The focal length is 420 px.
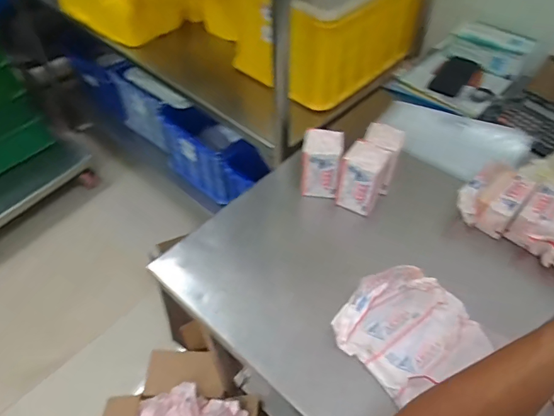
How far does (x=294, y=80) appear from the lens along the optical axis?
3.777 ft

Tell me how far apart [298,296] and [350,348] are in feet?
0.594

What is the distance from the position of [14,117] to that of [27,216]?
1.459ft

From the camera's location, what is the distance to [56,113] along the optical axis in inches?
86.92

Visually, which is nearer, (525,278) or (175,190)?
(525,278)

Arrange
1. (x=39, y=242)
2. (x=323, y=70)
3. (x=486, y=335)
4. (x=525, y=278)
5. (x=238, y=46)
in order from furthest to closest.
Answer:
(x=39, y=242)
(x=238, y=46)
(x=323, y=70)
(x=525, y=278)
(x=486, y=335)

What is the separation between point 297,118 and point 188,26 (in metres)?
0.498

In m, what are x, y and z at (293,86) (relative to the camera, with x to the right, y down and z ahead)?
(0.046, -0.343, 1.175)

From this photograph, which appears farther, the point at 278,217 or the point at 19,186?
the point at 19,186

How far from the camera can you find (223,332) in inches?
26.02

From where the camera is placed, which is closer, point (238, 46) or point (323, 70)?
point (323, 70)

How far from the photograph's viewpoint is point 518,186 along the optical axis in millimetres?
778

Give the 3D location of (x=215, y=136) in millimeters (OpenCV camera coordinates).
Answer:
(-243, -285, 1683)

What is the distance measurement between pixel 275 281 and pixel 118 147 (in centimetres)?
157.8

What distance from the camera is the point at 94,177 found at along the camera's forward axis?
2085 millimetres

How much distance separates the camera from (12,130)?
6.361 feet

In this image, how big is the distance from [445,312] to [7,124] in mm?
2011

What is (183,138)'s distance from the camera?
5.270 feet

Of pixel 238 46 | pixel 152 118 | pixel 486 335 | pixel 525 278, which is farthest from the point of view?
pixel 152 118

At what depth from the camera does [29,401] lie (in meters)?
1.830

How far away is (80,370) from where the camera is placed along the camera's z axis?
193.0 cm

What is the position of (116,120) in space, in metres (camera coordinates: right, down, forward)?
(-0.747, -0.409, 1.994)

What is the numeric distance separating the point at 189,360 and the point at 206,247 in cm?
69.6
